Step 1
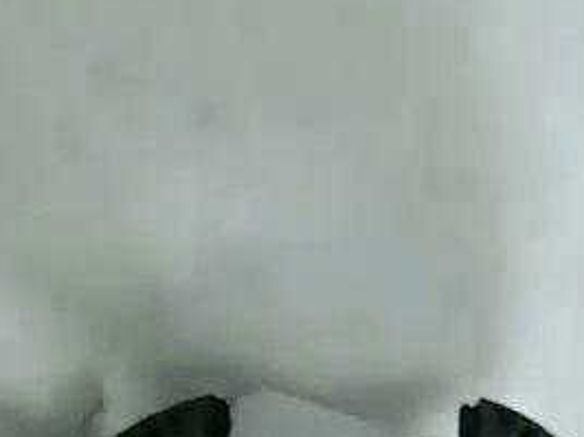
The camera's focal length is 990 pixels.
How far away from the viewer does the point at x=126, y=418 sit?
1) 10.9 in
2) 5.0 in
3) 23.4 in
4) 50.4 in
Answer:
2
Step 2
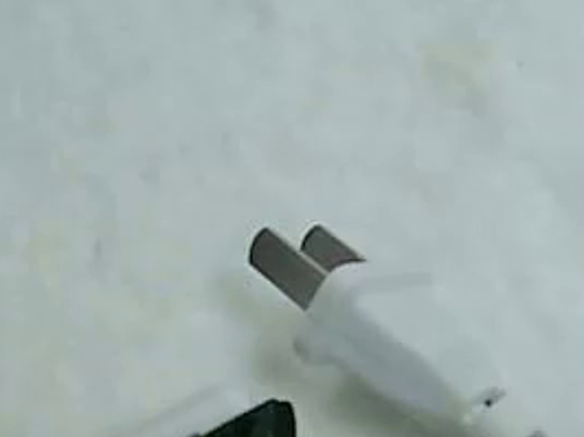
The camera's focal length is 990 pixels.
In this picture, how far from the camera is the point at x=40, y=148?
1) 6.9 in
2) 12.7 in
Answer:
1
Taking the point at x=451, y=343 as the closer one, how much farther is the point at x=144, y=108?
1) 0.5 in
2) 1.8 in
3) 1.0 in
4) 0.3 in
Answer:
2
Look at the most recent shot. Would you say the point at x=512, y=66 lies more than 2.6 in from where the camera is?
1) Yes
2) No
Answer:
1
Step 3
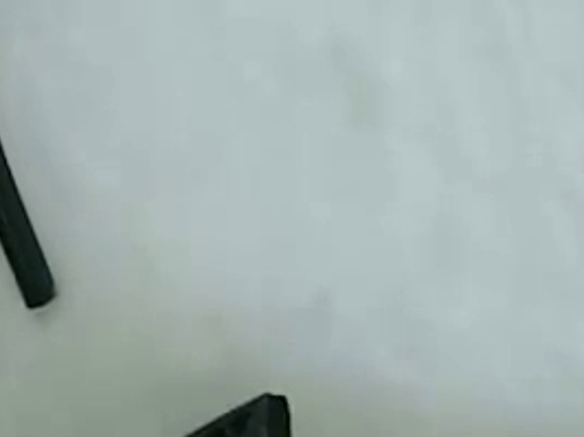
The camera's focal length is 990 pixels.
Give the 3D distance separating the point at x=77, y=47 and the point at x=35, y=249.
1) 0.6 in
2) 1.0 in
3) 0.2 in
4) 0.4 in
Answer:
2
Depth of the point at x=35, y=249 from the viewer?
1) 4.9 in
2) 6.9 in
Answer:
1
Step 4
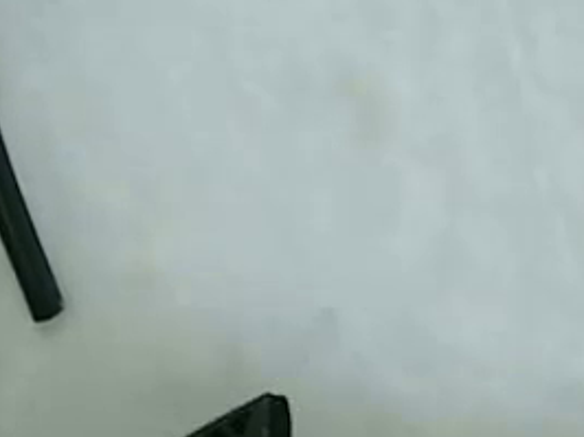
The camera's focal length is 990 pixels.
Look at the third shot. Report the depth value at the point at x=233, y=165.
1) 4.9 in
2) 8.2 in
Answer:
1
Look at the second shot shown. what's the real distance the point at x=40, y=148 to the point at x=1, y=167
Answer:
0.3 in.
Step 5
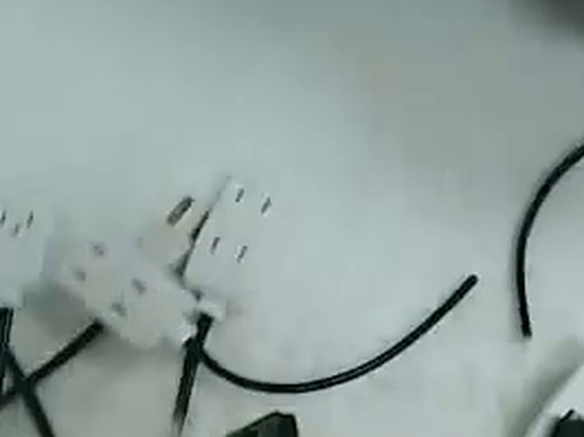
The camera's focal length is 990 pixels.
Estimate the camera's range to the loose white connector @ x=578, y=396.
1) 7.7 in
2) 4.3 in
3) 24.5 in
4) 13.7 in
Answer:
4
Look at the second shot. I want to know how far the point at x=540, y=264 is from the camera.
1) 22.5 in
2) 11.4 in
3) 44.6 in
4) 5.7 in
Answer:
4
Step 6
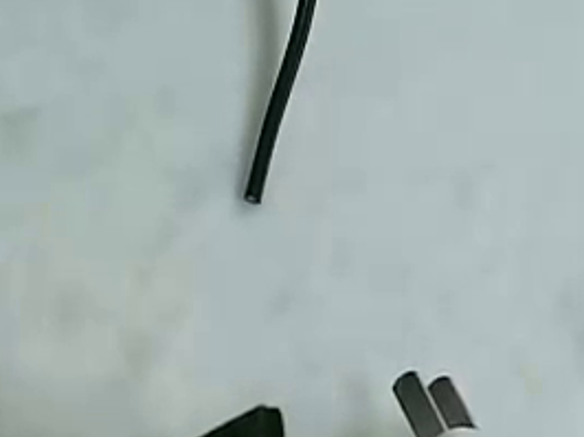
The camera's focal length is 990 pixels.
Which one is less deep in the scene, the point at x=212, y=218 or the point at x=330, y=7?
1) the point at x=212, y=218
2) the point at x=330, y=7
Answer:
1
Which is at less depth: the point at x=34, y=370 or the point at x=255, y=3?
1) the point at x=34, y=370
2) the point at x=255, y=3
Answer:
1
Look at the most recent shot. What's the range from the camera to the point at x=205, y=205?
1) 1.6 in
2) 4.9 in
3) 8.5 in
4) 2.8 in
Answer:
3
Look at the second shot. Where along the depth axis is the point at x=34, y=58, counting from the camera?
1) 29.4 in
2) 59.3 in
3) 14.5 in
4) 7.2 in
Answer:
4
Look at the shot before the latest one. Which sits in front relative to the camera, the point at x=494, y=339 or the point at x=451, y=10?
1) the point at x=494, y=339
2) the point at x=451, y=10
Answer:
1
